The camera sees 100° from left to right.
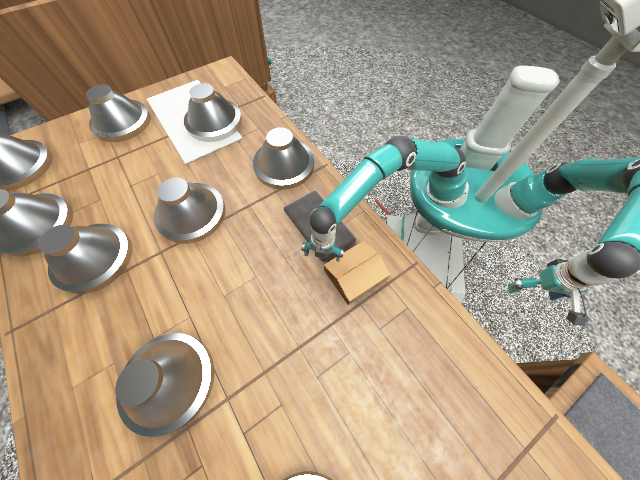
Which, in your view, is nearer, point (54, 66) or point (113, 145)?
point (113, 145)

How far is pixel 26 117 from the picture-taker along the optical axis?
2.54 m

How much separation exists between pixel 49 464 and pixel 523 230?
1.72m

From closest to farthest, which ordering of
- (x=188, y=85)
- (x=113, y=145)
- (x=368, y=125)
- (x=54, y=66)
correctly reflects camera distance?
1. (x=113, y=145)
2. (x=188, y=85)
3. (x=54, y=66)
4. (x=368, y=125)

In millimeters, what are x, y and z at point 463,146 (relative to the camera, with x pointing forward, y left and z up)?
(1170, -626, 408)

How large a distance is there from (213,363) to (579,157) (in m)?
3.17

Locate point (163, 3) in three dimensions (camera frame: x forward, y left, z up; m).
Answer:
(1.669, 0.975, 1.474)

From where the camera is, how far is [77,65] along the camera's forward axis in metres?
1.66

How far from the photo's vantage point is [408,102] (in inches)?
104.04

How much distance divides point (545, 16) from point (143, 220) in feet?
16.20

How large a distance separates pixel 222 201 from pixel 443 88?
271.1 centimetres

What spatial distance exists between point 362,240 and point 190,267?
2.212 feet

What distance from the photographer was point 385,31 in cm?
323.4

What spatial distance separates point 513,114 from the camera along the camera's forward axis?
952 mm

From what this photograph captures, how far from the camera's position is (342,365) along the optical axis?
86.8 cm

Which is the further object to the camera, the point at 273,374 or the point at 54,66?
the point at 54,66

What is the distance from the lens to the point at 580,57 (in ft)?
9.82

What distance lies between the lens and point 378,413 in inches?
31.84

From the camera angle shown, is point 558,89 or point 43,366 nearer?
point 43,366

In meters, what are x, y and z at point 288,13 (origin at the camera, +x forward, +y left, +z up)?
(3.425, 0.403, 2.896)

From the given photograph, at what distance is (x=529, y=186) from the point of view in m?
0.98

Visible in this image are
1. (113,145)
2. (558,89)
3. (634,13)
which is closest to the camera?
(634,13)

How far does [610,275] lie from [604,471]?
0.67 meters
